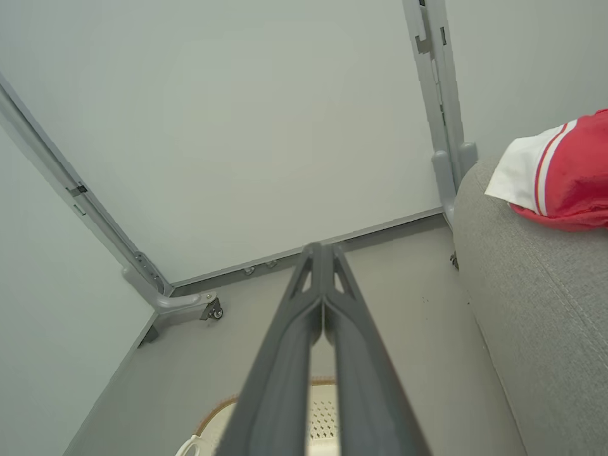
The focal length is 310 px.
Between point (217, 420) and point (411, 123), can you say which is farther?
point (411, 123)

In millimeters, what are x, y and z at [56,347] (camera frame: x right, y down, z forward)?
(-558, 270, 699)

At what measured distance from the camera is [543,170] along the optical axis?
283 millimetres

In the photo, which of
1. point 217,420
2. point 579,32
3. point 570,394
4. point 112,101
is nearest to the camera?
point 570,394

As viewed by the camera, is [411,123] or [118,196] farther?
[118,196]

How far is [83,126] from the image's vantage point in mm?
821

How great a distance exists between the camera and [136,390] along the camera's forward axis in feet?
2.832

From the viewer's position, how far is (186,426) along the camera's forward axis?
0.700m

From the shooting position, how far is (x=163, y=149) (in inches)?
33.00

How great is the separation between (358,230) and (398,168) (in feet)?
0.698

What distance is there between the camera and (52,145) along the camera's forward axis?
860 mm

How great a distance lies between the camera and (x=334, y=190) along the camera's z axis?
0.853 m

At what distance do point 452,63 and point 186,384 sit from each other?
99.8cm

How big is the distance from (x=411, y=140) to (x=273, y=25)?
1.349ft

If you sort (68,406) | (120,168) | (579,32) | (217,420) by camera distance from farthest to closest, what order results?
1. (120,168)
2. (68,406)
3. (579,32)
4. (217,420)

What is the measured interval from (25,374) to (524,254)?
0.896 meters

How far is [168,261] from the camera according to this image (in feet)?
3.450

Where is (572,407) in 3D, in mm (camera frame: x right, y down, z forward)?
(199, 133, 217)

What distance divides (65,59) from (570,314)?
3.412ft

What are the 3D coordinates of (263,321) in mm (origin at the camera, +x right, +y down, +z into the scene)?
(-113, 261, 876)

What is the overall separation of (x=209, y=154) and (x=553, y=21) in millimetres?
828

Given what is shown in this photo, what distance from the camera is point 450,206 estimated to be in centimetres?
80.4

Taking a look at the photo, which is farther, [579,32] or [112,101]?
[112,101]
